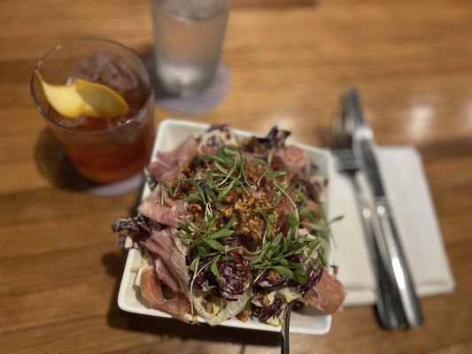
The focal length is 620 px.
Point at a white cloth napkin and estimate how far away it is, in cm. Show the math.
Location: (407, 225)
Opposite edges: (374, 303), (393, 147)
Size in the image = sqrt((393 - 374)**2 + (303 - 147)**2) = 157 px
Physical size ~ 13.4 cm
Distance from the camera = focal length * physical size / size in the image = 620 * 13.4 / 157 = 52.9 cm
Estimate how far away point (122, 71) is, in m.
0.48
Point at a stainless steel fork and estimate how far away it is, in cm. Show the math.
Location: (370, 227)
Opposite edges: (336, 118), (397, 328)
Size in the image = sqrt((397 - 336)**2 + (328 - 118)**2) = 219 px
Physical size ~ 18.2 cm
Distance from the camera = focal length * physical size / size in the image = 620 * 18.2 / 219 = 51.5 cm
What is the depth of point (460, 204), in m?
0.57
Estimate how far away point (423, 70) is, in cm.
64.9
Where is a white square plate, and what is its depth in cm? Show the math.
Location: (134, 256)
Opposite edges: (160, 123), (275, 330)
Size in the image = sqrt((275 - 160)**2 + (330 - 123)**2) = 237 px
Physical size ~ 16.5 cm
Distance from the camera = focal length * physical size / size in the image = 620 * 16.5 / 237 = 43.2 cm
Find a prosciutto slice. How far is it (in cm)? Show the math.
Location: (169, 259)
Opposite edges: (158, 232), (185, 295)
Size in the image = sqrt((185 - 158)**2 + (295 - 232)**2) = 69 px
Physical size ~ 4.5 cm
Distance from the camera = focal length * physical size / size in the image = 620 * 4.5 / 69 = 40.4 cm
